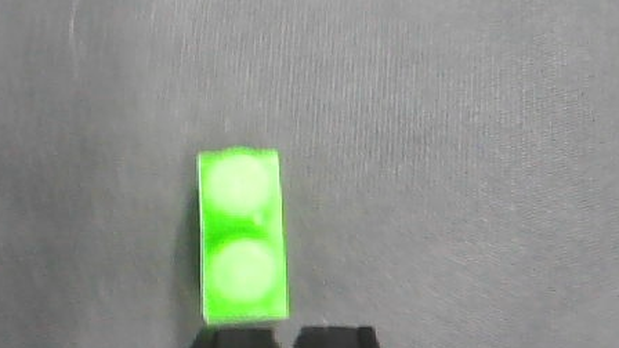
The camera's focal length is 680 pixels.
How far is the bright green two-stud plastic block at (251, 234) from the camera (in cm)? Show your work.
Actual size: about 3.2 cm
Edge pixels: (201, 237), (285, 233)
Size in the image = sqrt((285 - 201)^2 + (237 - 233)^2) = 84 px
Depth = focal length * actual size / size in the image = 680 * 3.2 / 84 = 25.9 cm
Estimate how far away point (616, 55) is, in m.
0.330
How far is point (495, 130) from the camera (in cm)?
31.5
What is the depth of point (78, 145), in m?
0.288
